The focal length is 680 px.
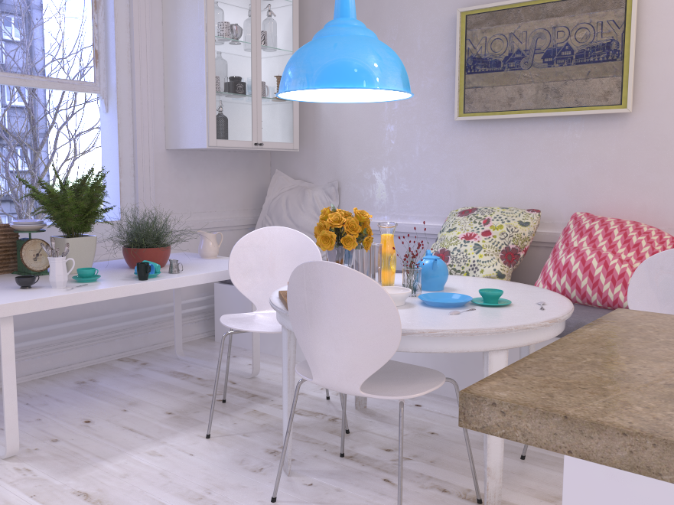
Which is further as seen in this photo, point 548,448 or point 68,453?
point 68,453

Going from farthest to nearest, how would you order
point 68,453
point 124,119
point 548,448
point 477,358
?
point 124,119 > point 477,358 > point 68,453 > point 548,448

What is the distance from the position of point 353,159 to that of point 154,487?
266cm

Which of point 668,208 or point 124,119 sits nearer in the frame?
point 668,208

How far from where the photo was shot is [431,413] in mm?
3129

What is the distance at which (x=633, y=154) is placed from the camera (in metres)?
3.42

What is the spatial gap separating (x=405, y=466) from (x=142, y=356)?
6.75 ft

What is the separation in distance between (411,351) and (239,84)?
2.57 metres

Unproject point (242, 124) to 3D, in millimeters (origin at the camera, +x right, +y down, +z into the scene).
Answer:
(-587, -792, 4178)

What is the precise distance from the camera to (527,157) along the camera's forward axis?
148 inches

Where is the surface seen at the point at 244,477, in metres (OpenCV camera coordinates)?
(-0.34, 0.82, 2.47)

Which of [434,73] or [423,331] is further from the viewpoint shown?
[434,73]

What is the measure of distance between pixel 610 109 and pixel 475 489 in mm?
2085

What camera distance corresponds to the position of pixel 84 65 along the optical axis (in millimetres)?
3905

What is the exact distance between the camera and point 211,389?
3.45 meters

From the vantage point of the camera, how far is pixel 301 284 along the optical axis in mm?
2102

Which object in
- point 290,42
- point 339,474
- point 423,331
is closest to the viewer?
point 423,331

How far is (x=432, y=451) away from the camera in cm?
271

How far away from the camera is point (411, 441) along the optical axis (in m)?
2.80

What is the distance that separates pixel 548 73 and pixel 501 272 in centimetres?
110

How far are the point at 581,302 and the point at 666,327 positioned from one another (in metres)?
2.07

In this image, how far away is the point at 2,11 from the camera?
3.52m

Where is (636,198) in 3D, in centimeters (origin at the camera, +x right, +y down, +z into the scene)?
(151, -27, 343)
